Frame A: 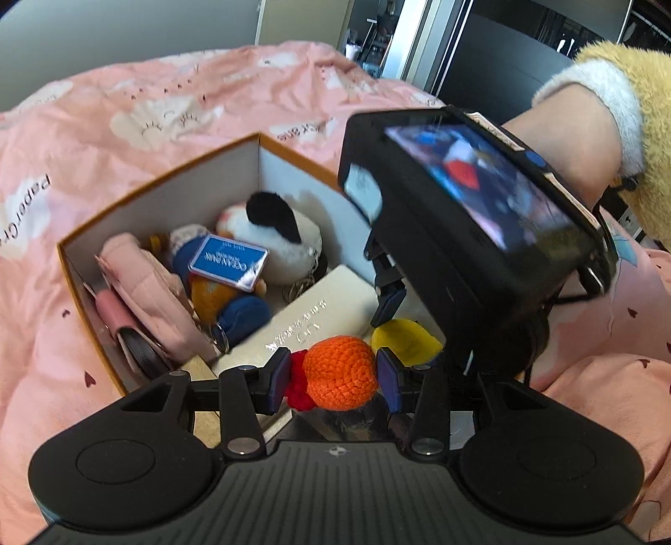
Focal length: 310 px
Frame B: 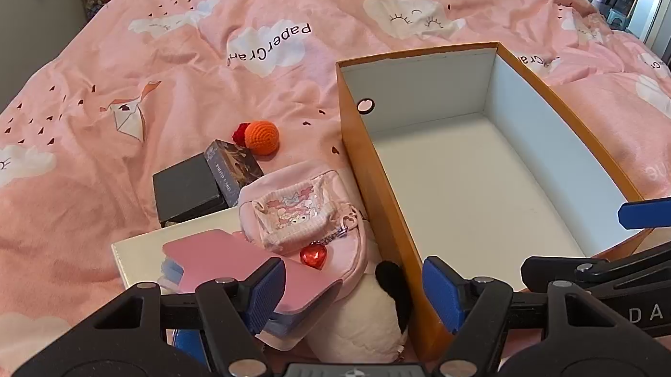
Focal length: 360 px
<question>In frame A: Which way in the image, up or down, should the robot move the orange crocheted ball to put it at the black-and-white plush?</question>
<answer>up</answer>
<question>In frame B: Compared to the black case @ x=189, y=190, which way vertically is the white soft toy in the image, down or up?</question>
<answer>down</answer>
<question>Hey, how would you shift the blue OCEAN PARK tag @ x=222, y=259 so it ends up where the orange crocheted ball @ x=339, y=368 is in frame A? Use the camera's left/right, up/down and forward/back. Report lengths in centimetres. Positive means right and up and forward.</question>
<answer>[9.0, -5.2, -10.4]</answer>
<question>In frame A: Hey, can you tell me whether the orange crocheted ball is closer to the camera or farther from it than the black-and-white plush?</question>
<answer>closer</answer>
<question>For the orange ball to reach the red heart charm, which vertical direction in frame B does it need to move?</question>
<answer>down</answer>
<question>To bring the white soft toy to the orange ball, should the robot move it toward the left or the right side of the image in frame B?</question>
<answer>left</answer>
